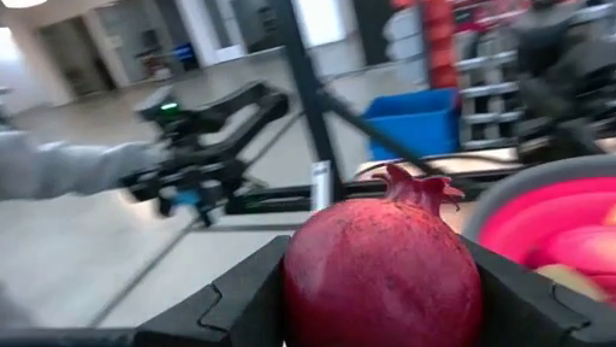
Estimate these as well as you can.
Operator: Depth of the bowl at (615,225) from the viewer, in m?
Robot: 0.267 m
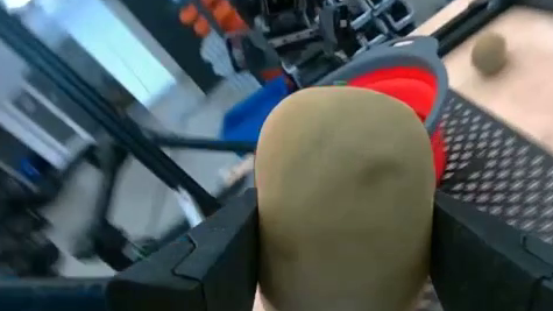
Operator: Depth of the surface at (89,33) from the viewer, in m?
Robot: 4.354 m
